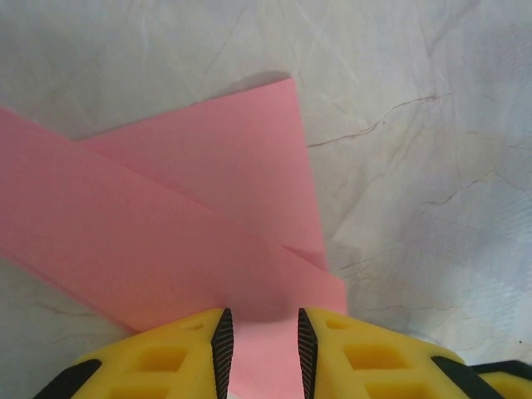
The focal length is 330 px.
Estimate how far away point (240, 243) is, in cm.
9.0
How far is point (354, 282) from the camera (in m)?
0.127
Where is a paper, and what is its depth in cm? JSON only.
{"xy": [108, 230], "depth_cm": 6.9}
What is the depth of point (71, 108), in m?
0.059
